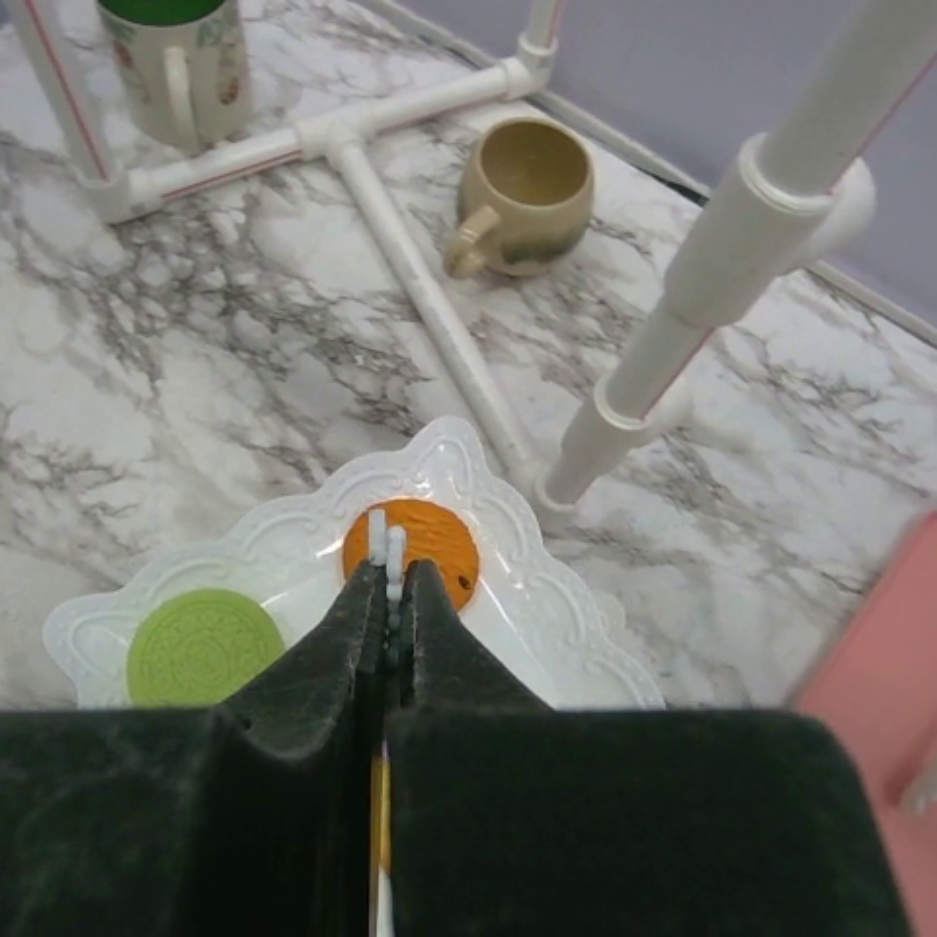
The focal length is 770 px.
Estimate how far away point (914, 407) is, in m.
0.59
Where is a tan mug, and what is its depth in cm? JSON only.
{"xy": [528, 186], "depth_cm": 58.4}
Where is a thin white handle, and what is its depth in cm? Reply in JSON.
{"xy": [934, 781], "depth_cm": 46.3}
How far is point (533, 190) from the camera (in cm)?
58.3
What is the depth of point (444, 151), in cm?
65.6
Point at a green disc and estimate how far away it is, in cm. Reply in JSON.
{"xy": [209, 639], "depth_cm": 22.1}
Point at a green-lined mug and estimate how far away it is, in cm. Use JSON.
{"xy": [180, 49], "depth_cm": 54.9}
